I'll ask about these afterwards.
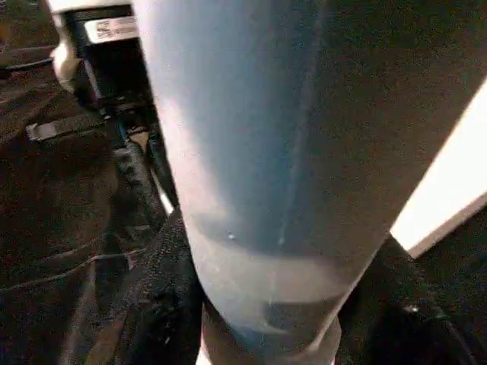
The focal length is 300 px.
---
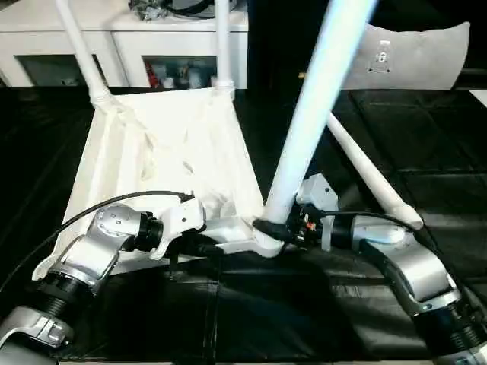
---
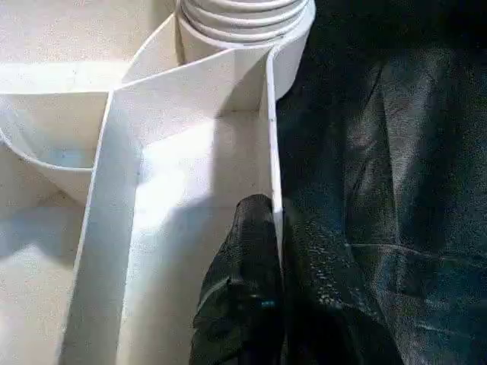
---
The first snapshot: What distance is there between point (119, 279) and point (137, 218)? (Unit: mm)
52 millimeters
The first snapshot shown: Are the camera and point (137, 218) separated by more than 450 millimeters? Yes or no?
No
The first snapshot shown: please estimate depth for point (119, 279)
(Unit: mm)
203 millimeters
